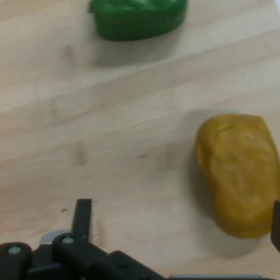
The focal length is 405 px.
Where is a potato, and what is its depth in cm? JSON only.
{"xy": [240, 172], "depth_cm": 29.7}
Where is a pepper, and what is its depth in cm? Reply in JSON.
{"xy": [141, 5], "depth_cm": 32.9}
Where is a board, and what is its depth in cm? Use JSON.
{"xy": [85, 132], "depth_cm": 37.3}
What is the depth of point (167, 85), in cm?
36.5
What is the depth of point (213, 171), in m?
0.301
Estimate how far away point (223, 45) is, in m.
0.361
